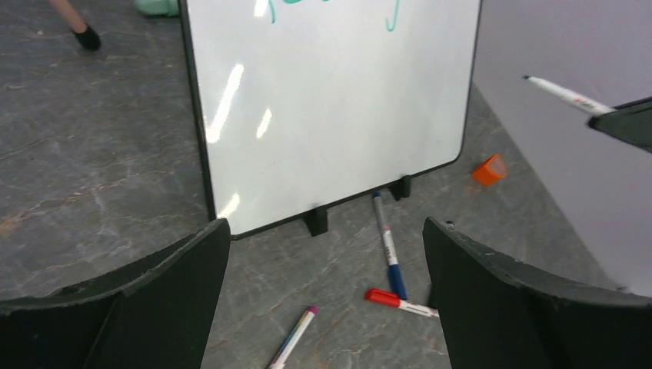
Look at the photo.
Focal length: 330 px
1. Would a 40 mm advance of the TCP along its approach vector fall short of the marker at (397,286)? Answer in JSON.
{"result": true}
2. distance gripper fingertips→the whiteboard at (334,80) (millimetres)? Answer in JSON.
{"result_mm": 227}
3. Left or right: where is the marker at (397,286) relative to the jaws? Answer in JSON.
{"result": "right"}
